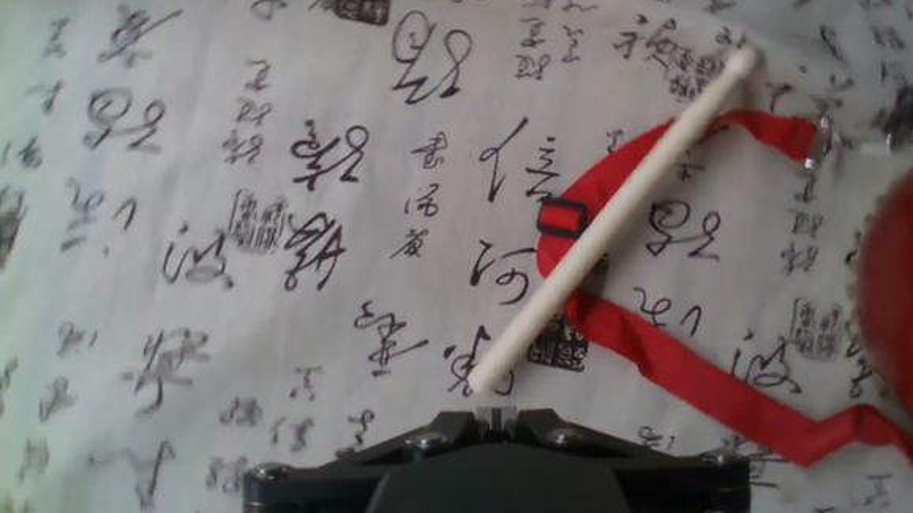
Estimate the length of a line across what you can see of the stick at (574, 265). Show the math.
True span ≈ 22.6 cm
Edges: (474, 388), (752, 49)
Span in pixels = √((752 - 474)² + (388 - 49)²) = 438 px
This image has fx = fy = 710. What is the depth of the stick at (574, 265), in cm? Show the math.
Depth = focal length · true span / span in pixels = 710 · 22.6 / 438 = 36.6 cm
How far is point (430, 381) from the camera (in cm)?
37.4
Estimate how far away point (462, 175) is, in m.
0.384
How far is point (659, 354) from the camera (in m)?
0.377
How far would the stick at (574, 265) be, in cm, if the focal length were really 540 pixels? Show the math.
Depth = focal length · true span / span in pixels = 540 · 22.6 / 438 = 27.9 cm
